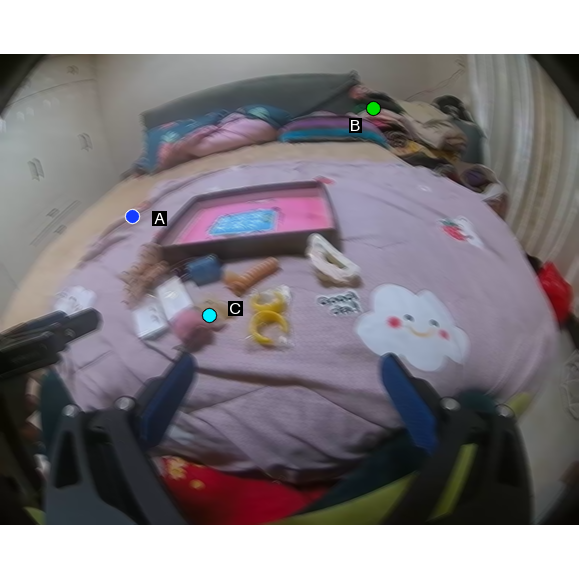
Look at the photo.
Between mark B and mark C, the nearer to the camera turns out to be mark C.
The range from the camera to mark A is 52.7 cm.
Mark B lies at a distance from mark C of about 194.5 cm.
